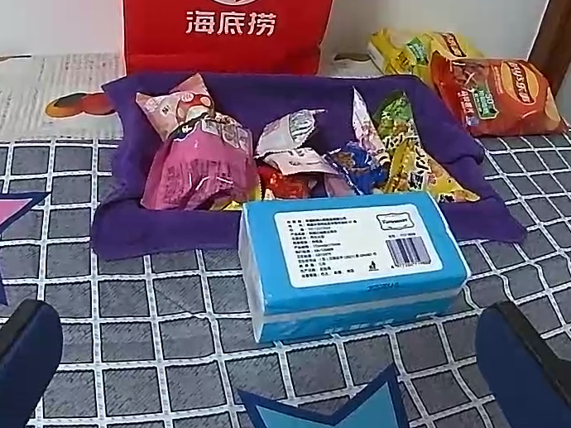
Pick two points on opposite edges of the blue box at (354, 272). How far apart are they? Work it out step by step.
Actual size ≈ 9.9 cm
Edge pixels: (346, 197), (361, 329)
Size in the image = √((361 − 346)² + (329 − 197)²) = 133 px
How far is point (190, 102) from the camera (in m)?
0.461
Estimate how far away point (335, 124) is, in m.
0.555
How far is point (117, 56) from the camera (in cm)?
62.7
